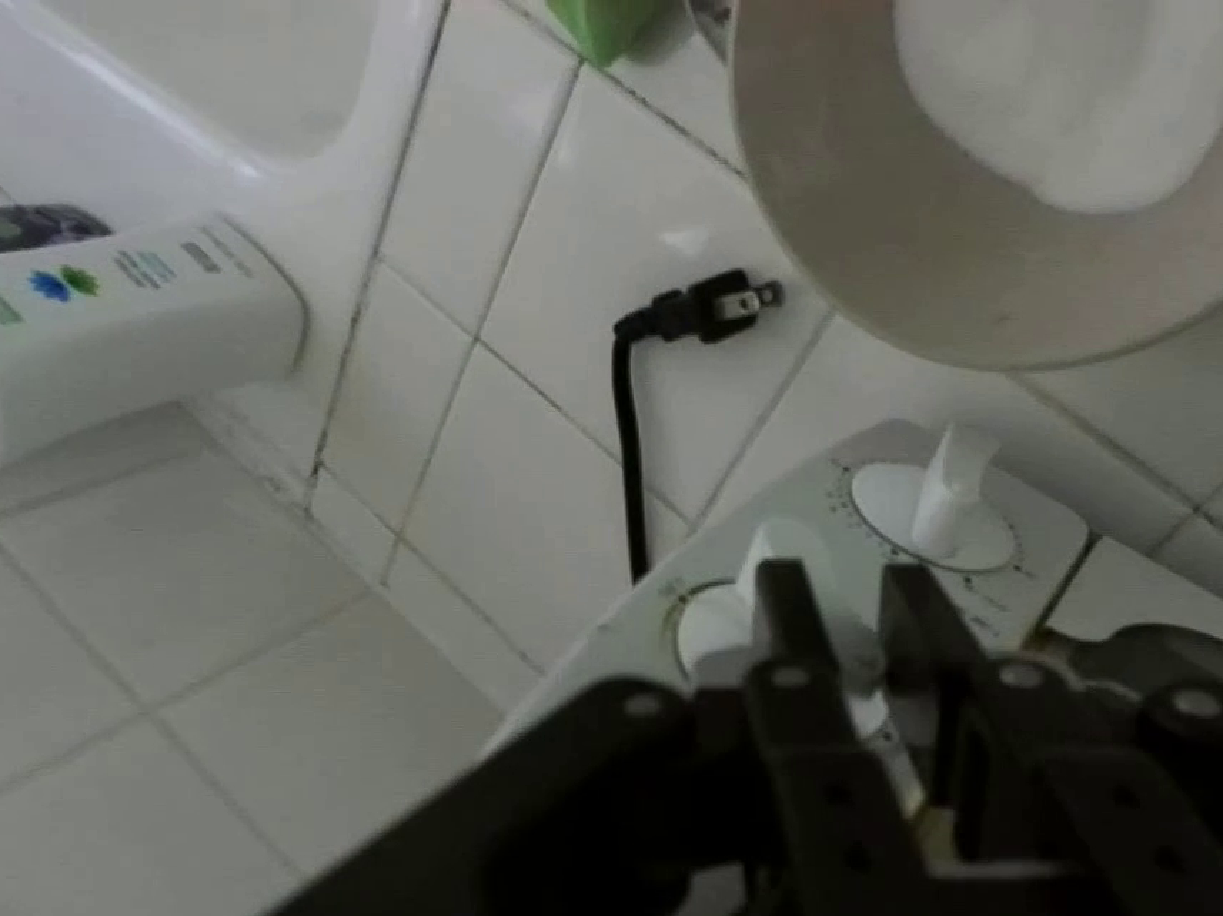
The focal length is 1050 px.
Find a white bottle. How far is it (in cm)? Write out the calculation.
Pixel: (37, 340)
Edge pixels: (26, 252), (54, 440)
Apparent span = √((54 − 26)² + (440 − 252)²) = 190 px
Physical span ≈ 6.9 cm
Distance = focal length × physical span / apparent span = 1050 × 6.9 / 190 = 38.1 cm
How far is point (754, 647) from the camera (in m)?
0.17
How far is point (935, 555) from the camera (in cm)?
22.0
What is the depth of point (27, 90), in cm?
49.8
